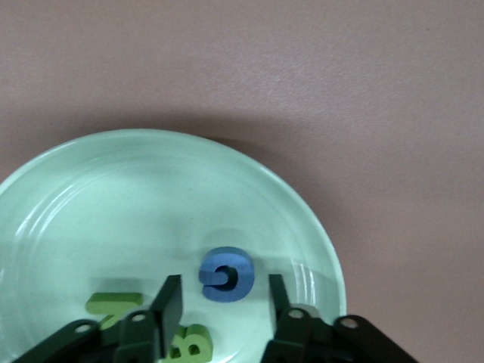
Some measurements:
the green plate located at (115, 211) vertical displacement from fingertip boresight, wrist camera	4.4 centimeters up
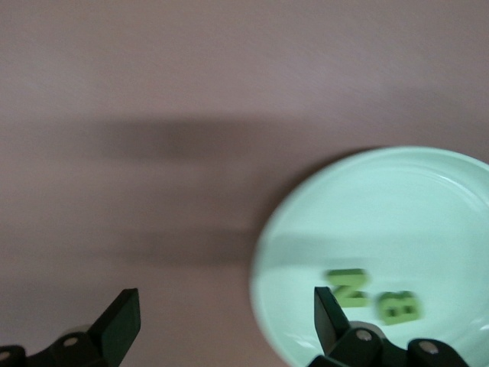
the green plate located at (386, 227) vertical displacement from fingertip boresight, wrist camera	2.2 centimeters up
